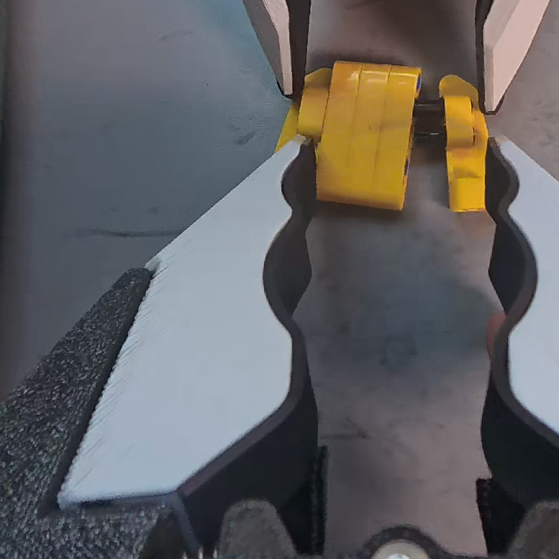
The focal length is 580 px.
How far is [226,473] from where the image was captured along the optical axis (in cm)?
7.1

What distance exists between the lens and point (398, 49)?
15.5 cm

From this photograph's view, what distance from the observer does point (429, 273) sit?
0.152 metres

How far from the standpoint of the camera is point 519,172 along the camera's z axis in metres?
0.107

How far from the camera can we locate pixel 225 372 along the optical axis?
0.081 metres

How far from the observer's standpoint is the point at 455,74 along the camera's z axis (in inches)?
5.85

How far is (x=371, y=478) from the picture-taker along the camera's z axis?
156mm

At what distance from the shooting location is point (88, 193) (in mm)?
181

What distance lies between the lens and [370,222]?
0.515 ft
